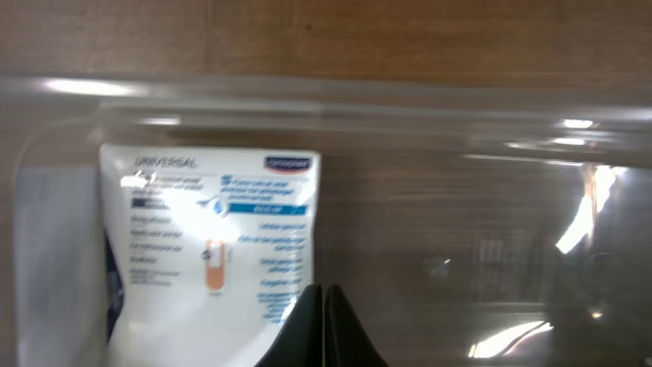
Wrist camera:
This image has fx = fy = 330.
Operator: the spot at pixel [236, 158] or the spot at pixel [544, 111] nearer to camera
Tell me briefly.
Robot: The spot at pixel [236, 158], it seems.
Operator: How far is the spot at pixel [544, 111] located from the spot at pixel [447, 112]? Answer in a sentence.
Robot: It's about 49 mm.
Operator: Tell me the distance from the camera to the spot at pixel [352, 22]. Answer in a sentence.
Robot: That's 160 mm.
